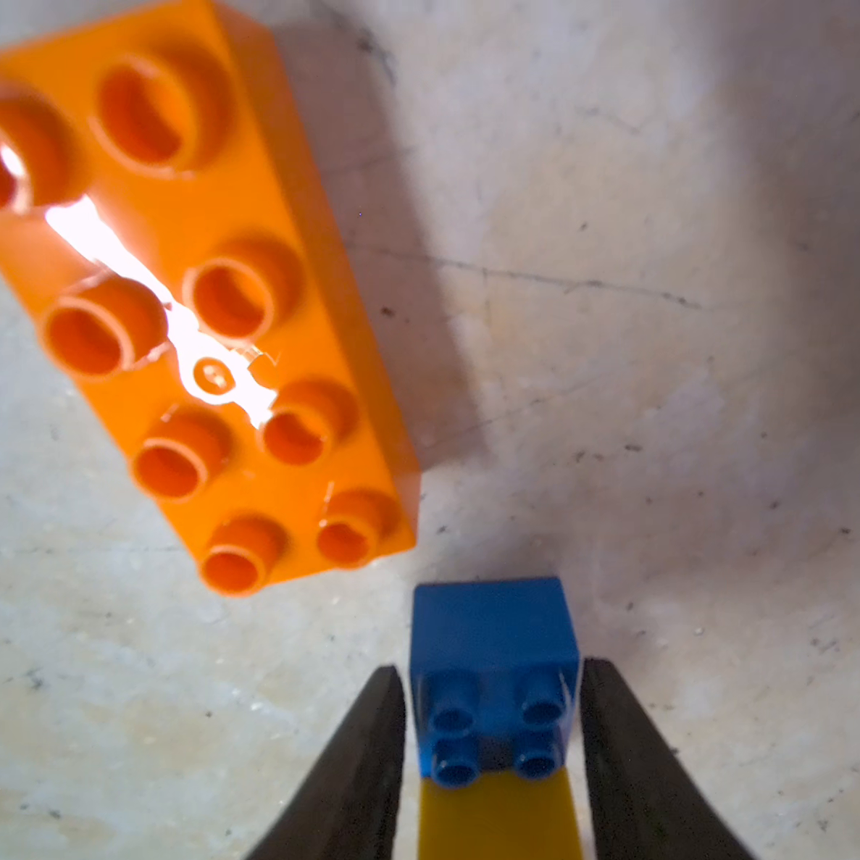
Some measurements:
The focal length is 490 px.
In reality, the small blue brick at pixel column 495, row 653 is 30 millimetres wide.
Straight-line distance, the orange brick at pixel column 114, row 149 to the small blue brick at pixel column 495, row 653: 84 millimetres.
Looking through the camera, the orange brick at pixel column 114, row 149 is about 47 millimetres away.
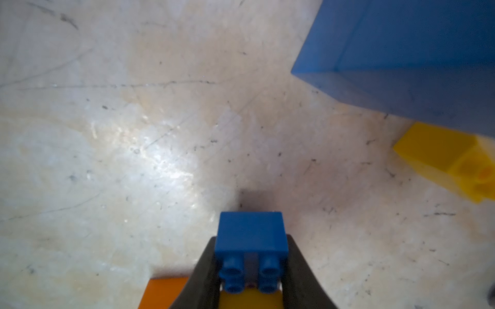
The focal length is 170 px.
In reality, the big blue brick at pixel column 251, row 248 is 32 millimetres wide.
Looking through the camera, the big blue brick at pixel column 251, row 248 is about 75 millimetres away.
